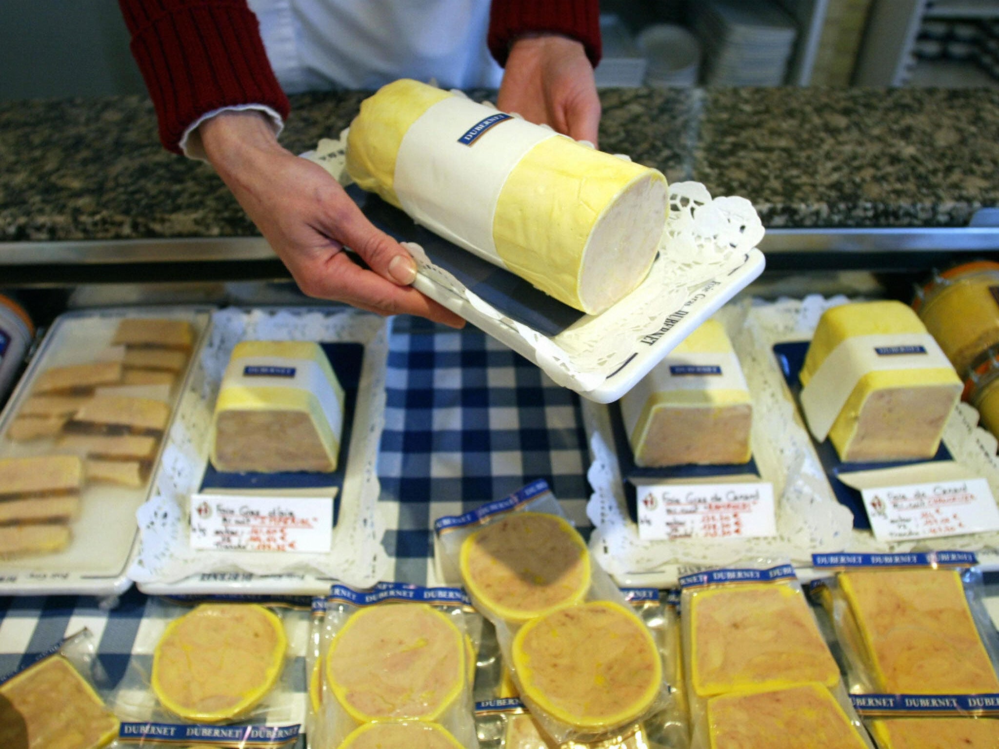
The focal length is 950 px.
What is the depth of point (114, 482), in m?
0.680
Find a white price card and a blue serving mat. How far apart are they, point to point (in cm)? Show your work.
White price card: at (261, 522), depth ≈ 64.6 cm
Blue serving mat: at (472, 268), depth ≈ 60.5 cm
Difference in the image plane ≈ 22.3 cm
Depth difference = 64.6 − 60.5 = 4.1 cm
Straight-line distance = √(difference in the image plane² + depth difference²) = √(22.3² + 4.1²) = 22.7 cm
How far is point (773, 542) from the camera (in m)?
0.643
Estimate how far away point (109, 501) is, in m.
0.672
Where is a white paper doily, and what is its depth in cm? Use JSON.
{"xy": [631, 322], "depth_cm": 56.1}
